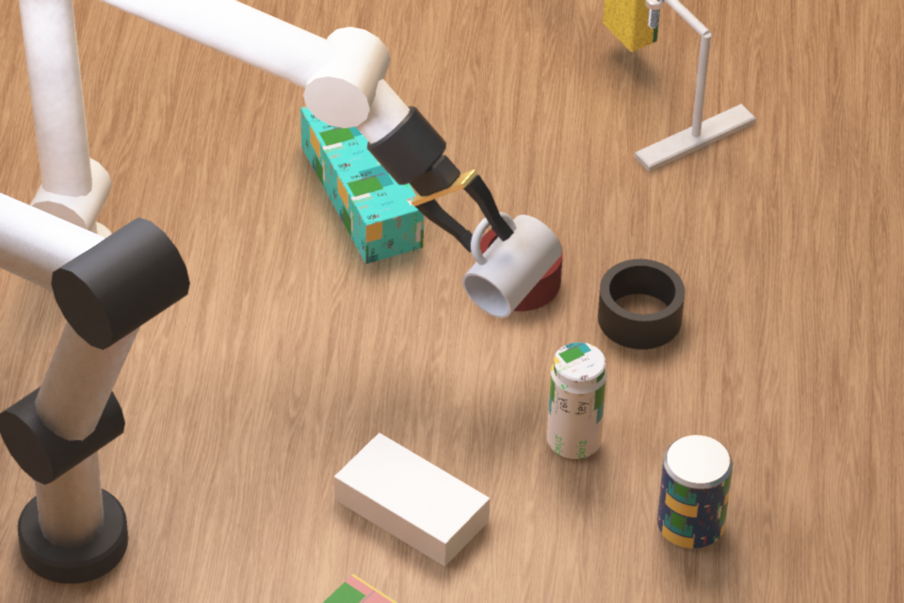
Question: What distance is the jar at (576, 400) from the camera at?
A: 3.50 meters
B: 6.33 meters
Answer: A

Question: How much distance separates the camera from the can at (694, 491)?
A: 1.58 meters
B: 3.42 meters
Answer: B

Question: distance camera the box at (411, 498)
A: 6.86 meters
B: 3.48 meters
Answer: B

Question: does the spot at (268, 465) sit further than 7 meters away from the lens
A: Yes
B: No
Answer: B

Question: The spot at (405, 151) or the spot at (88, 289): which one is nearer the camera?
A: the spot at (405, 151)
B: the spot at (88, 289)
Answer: B

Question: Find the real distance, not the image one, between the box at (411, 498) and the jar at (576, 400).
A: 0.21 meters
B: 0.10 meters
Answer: A

